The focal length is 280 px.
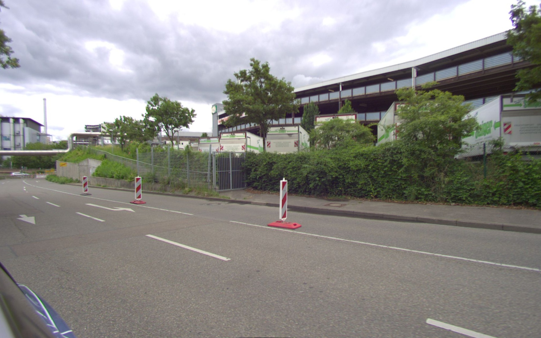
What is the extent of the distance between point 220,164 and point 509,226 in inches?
494

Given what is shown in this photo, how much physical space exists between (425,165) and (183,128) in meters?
23.6

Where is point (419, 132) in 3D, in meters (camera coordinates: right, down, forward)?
(6.48, -1.46, 11.92)

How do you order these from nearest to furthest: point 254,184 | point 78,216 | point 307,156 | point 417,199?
point 78,216
point 417,199
point 307,156
point 254,184

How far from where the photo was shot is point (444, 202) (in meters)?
10.3

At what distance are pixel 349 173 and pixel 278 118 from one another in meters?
6.35

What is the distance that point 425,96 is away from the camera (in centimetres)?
1160

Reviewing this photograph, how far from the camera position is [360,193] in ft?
41.7

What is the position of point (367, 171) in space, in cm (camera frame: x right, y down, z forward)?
(452, 16, 1250)

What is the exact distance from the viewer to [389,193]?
1191 cm

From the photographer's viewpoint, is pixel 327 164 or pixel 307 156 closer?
pixel 327 164

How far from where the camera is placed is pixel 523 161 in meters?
9.08

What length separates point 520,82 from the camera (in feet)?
30.2

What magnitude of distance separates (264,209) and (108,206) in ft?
21.1

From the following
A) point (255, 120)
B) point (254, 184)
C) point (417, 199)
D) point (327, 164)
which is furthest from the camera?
point (255, 120)

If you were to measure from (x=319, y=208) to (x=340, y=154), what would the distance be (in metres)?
3.60

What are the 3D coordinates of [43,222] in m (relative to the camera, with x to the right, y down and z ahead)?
(-6.35, 1.50, 8.03)

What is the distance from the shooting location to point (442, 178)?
1075 centimetres

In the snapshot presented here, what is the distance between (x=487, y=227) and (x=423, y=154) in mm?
4454

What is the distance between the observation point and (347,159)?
505 inches

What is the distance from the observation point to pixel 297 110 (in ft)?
56.1

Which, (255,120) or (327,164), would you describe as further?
(255,120)

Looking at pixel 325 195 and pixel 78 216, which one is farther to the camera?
pixel 325 195
